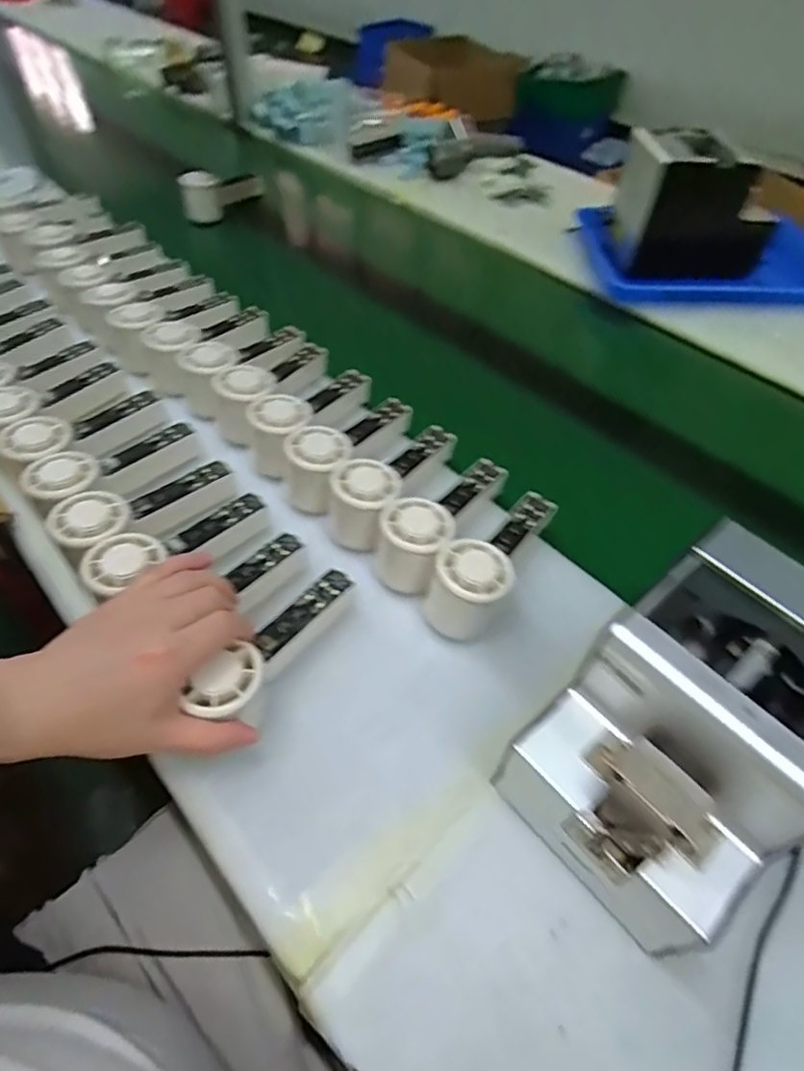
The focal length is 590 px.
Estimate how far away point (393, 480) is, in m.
0.49
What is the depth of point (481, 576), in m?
0.44
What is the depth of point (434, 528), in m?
0.47
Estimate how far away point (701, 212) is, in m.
0.75
